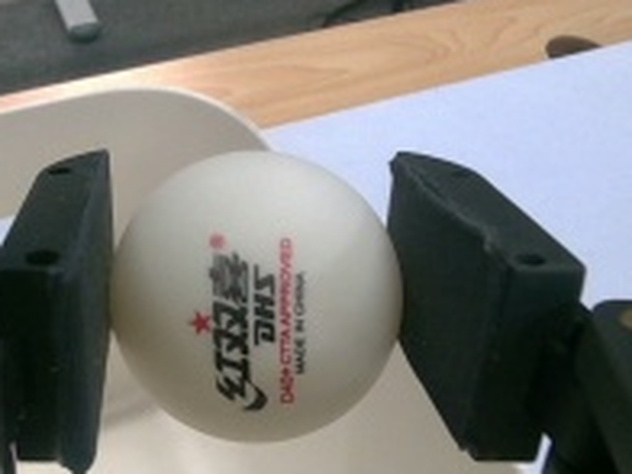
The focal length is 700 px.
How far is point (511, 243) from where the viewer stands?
0.089 meters

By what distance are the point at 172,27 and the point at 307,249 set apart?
5.372 ft

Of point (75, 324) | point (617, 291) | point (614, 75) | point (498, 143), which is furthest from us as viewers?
point (614, 75)

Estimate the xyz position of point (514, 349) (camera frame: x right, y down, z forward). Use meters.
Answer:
(0.023, 0.014, 0.088)

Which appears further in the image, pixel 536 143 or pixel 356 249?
pixel 536 143

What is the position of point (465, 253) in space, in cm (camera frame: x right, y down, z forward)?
(1.9, 0.2, 9.3)

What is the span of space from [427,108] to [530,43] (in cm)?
15.3

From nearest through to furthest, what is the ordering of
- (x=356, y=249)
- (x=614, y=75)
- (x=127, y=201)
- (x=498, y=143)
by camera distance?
(x=356, y=249)
(x=127, y=201)
(x=498, y=143)
(x=614, y=75)

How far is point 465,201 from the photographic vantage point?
9.9 centimetres

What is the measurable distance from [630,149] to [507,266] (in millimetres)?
403

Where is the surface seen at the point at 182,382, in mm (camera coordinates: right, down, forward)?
(-19, 21, 98)

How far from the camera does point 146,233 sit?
100mm

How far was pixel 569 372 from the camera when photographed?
85mm

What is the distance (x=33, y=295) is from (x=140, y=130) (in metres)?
0.122

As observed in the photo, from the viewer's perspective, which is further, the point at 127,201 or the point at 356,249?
the point at 127,201

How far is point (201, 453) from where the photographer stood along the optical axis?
0.269 m

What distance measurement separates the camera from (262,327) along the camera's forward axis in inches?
3.78

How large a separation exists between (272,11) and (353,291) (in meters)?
1.738

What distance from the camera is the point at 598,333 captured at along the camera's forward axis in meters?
0.080

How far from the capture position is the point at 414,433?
7.01 inches

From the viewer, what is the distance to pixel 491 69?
0.520m

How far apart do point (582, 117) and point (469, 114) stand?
0.238 ft

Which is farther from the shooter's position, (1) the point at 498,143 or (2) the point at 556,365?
(1) the point at 498,143
